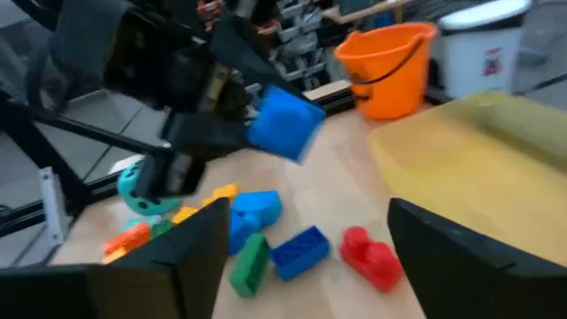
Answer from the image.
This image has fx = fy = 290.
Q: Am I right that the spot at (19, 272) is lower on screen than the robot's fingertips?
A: Yes.
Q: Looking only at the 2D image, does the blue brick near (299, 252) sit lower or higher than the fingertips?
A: Lower.
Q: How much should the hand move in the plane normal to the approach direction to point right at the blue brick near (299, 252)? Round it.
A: Right: 1 cm, down: 15 cm.
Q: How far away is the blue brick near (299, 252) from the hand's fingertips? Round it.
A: 22 cm.
